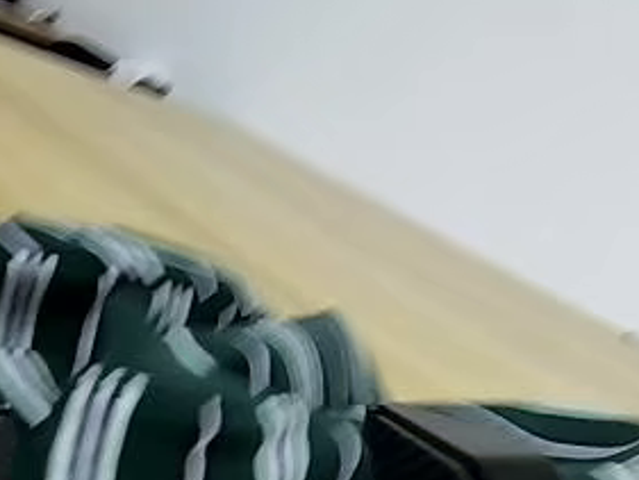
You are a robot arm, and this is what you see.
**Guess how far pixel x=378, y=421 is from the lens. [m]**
0.099

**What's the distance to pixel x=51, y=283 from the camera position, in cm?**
16.4

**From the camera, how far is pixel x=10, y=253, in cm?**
16.0

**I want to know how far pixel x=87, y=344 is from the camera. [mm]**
167

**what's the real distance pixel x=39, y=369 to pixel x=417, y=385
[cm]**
20.9

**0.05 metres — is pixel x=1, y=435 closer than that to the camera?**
No

